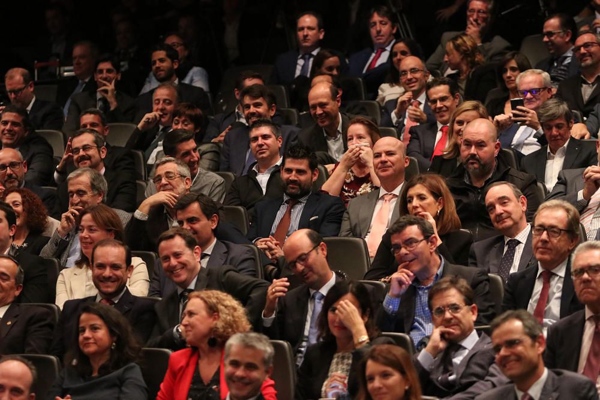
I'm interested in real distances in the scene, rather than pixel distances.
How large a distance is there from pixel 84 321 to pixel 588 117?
467 cm

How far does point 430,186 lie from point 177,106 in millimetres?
4084

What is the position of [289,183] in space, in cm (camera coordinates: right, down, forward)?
(-5, -8, 1015)

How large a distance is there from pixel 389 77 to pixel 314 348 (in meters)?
6.31

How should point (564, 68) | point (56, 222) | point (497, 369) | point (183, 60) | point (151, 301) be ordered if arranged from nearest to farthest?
1. point (497, 369)
2. point (151, 301)
3. point (56, 222)
4. point (564, 68)
5. point (183, 60)

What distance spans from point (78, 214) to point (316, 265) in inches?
79.6

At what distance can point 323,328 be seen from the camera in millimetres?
7546

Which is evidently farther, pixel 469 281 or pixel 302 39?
pixel 302 39

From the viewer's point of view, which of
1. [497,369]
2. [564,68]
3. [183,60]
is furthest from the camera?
[183,60]

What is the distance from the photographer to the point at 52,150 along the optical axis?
41.8 feet

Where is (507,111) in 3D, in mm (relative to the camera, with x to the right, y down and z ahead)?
(1187, -505, 11685)

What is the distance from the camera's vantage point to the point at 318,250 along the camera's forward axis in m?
8.31

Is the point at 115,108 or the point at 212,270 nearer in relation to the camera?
the point at 212,270

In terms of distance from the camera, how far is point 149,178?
39.0 feet

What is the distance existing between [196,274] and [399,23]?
690cm

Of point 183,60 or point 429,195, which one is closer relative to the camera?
point 429,195

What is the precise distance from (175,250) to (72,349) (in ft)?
3.24

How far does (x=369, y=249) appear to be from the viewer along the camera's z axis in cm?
967

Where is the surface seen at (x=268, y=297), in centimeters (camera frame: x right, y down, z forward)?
(-12, 38, 801)

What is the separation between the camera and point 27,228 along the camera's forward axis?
33.7ft

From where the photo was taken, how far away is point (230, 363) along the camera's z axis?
22.5 feet

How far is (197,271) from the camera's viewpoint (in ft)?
28.3

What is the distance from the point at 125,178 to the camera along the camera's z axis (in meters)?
11.3
